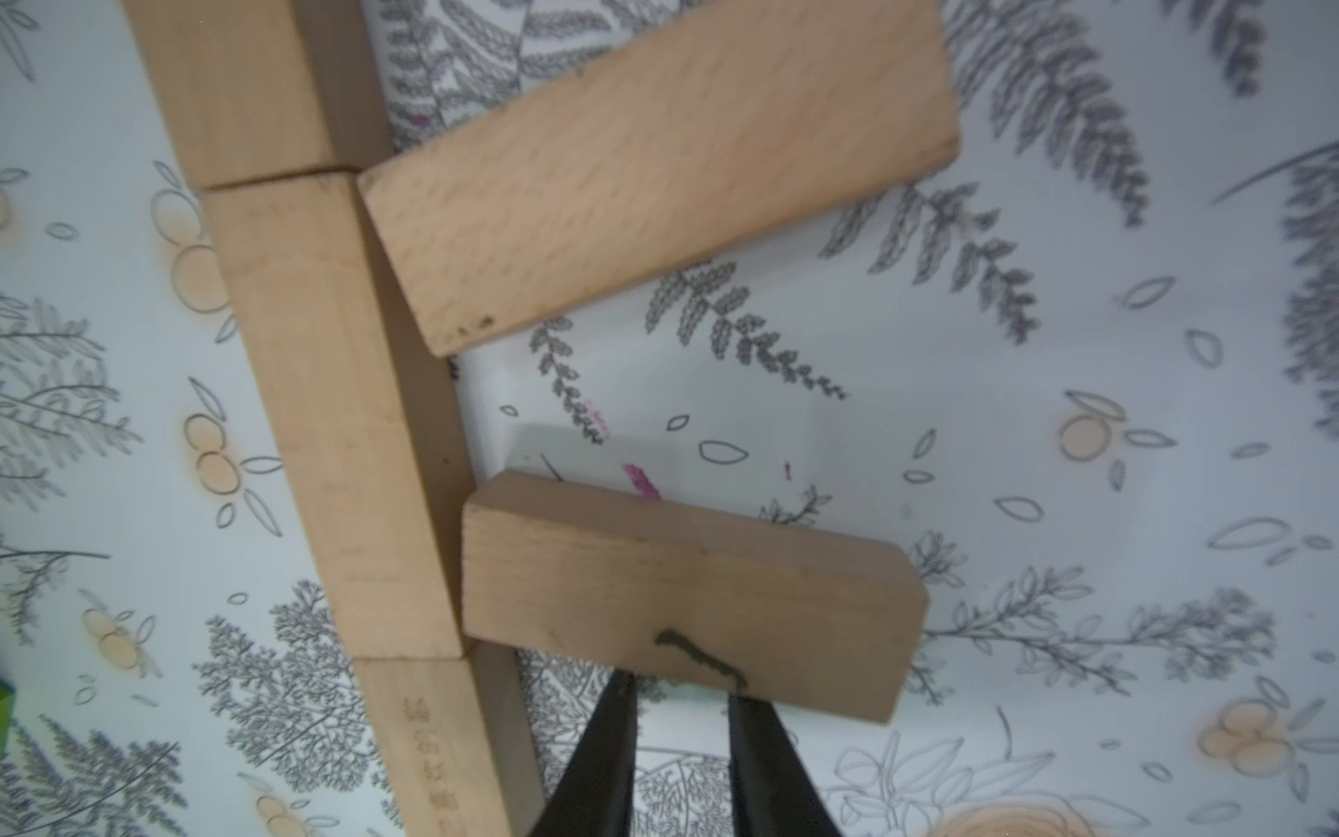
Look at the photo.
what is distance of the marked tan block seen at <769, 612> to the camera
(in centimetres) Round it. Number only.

7

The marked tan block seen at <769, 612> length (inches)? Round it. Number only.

3

